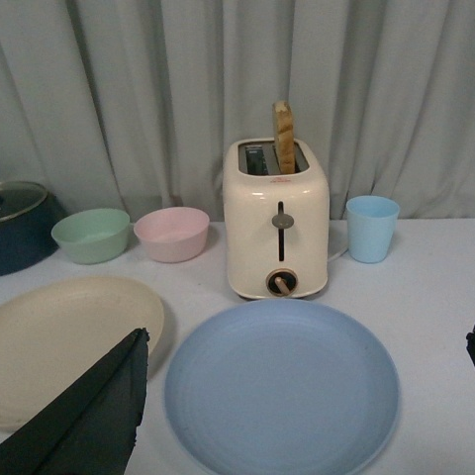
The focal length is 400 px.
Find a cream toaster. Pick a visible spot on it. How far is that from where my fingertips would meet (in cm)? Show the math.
Where the fingertips would meet: pixel (291, 330), depth ~ 10.0 cm
Cream toaster: pixel (276, 212), depth ~ 44.6 cm
Ahead = object depth - fingertip depth = 44.6 - 10.0 = 34.6 cm
Right of the fingertips ~ 1.0 cm
Down from the fingertips ~ -5.7 cm
Straight-line distance = sqrt(ahead**2 + right**2 + down**2) = sqrt(34.6**2 + 1.0**2 + (-5.7)**2) = 35.1 cm
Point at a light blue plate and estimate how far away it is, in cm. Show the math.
Location: (281, 386)
Edges: (165, 387), (398, 387)
Apparent size = 398 - 165 = 233 px
Physical size ~ 22.2 cm
Depth = focal length * physical size / apparent size = 400 * 22.2 / 233 = 38.1 cm
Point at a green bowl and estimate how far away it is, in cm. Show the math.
Location: (96, 244)
Edges: (51, 236), (128, 236)
Apparent size = 128 - 51 = 77 px
Physical size ~ 11.3 cm
Depth = focal length * physical size / apparent size = 400 * 11.3 / 77 = 58.7 cm
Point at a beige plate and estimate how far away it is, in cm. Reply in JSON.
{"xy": [24, 353], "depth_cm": 44.6}
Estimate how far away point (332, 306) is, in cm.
51.5
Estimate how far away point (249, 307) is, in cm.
47.4
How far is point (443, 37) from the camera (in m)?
0.544
